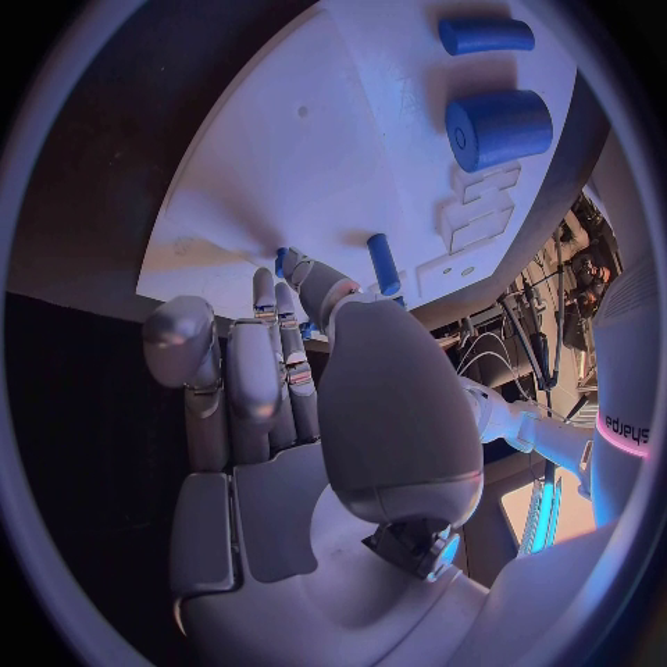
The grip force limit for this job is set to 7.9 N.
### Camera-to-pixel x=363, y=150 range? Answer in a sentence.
It's 8.6 centimeters away.

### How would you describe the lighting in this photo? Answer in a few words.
Dim, with a bluish-purple tint

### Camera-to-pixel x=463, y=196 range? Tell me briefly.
Close to 10.7 centimeters.

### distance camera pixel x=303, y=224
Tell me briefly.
Depth: 12.8 centimeters.

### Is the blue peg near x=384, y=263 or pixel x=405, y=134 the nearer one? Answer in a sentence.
Pixel x=405, y=134 is nearer.

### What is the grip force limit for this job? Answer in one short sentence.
The grip force limit is 7.9 N.

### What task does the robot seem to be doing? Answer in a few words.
Handling blue cylindrical pegs

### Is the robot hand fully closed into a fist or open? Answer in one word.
Open

